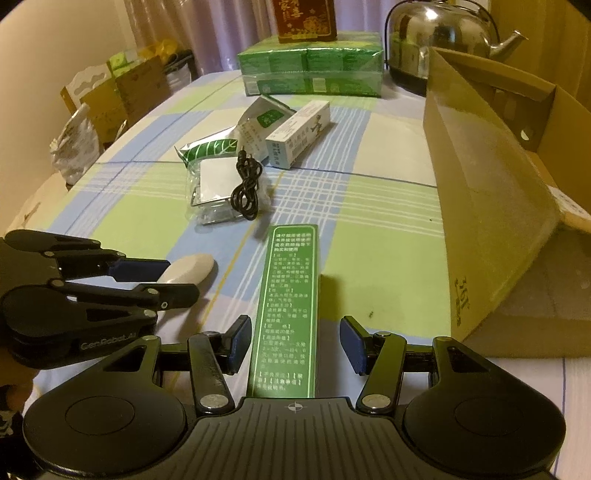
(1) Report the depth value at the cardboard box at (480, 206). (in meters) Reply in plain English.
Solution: The cardboard box at (480, 206) is at a depth of 0.140 m.
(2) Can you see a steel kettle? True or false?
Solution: true
